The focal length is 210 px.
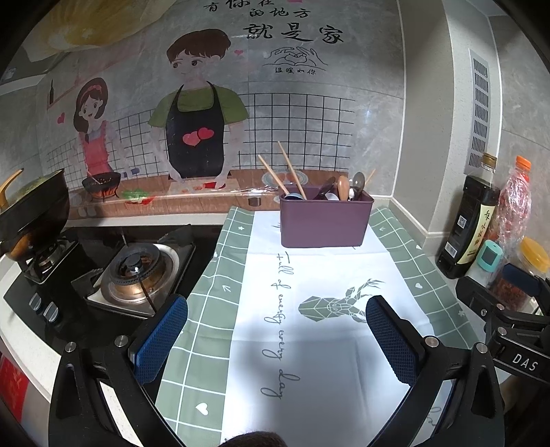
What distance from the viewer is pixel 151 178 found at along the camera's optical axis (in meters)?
0.521

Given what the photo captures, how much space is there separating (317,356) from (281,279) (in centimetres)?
15.3

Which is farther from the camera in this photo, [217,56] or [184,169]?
[184,169]

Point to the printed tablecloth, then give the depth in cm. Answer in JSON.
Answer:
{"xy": [309, 344], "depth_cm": 24.4}

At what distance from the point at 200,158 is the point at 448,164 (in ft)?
1.874

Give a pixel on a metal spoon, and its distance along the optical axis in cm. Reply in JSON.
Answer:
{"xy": [358, 182], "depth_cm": 42.6}

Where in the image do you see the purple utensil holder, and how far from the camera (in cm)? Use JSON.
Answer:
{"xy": [325, 224], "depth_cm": 40.1}

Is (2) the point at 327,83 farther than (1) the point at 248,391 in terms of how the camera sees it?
Yes

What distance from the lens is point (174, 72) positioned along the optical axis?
36.9 cm

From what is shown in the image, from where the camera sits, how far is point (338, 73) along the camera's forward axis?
0.379m

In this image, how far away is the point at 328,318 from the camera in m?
0.282

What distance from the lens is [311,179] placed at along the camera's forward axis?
1.733ft

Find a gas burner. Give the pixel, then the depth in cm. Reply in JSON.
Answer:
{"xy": [138, 272], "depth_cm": 31.3}

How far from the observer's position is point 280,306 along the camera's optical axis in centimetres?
30.5

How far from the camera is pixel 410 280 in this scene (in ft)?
1.102

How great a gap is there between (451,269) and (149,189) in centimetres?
79.4

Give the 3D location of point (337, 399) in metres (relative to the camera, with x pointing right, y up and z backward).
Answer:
(0.070, -0.190, -0.177)

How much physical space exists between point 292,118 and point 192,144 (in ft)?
0.843

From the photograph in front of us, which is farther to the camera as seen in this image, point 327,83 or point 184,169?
point 184,169

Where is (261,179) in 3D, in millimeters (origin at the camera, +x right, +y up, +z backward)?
(-36, 135, -531)

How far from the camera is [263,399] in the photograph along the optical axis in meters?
0.182
